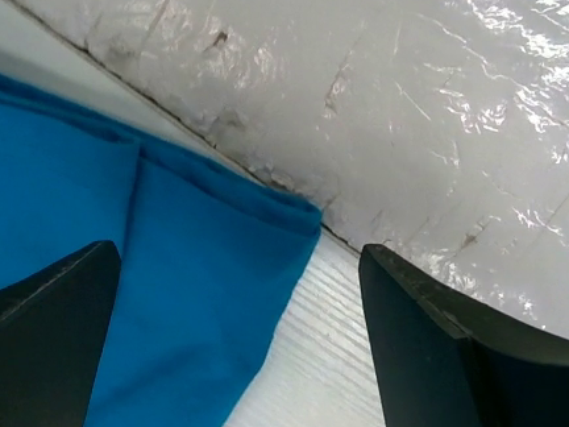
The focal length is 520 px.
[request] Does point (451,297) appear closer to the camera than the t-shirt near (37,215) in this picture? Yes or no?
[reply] yes
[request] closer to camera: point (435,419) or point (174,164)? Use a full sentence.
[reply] Out of point (435,419) and point (174,164), closest to the camera is point (435,419).
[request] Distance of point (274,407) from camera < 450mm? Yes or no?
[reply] yes
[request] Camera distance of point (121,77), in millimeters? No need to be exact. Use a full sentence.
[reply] Point (121,77) is at a depth of 174mm.
